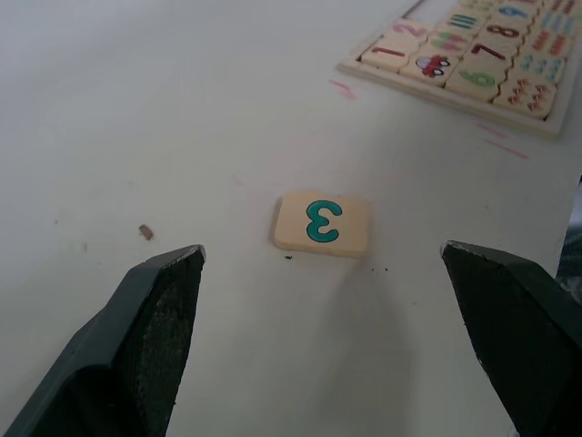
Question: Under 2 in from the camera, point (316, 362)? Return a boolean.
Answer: False

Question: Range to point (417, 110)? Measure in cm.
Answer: 19.6 cm, roughly.

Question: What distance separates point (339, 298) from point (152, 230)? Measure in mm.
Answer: Around 77 mm.

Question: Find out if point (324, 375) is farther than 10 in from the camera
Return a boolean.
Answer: False

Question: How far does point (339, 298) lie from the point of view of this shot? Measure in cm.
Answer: About 12.5 cm.

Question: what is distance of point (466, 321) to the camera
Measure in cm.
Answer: Close to 9.0 cm.

